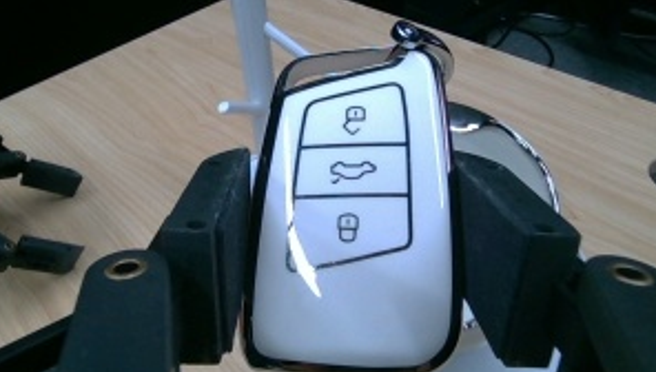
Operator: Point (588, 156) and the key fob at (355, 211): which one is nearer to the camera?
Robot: the key fob at (355, 211)
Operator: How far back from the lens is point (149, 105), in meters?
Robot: 0.47 meters
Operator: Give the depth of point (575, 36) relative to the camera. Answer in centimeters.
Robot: 175 centimeters
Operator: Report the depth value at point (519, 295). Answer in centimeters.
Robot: 8 centimeters
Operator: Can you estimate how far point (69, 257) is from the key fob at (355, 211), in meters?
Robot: 0.28 meters
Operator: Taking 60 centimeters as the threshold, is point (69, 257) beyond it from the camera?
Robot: no
